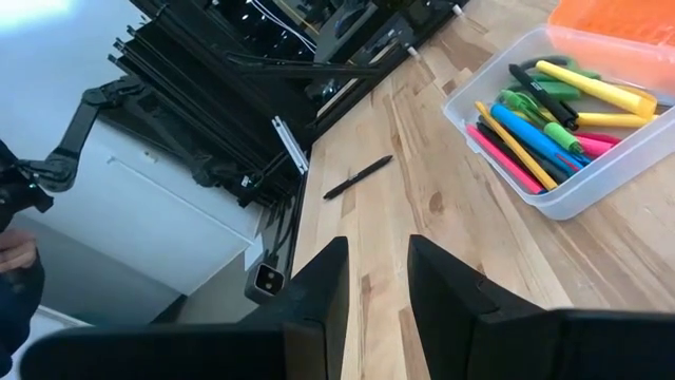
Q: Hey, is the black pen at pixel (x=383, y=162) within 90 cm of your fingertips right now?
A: Yes.
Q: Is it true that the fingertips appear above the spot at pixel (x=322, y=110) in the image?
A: No.
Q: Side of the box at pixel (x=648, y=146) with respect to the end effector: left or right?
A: Right.
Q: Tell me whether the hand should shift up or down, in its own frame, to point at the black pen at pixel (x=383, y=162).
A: Down.
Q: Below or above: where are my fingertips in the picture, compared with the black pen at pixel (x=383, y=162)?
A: Below.
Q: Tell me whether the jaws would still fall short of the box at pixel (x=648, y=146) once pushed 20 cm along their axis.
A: No.
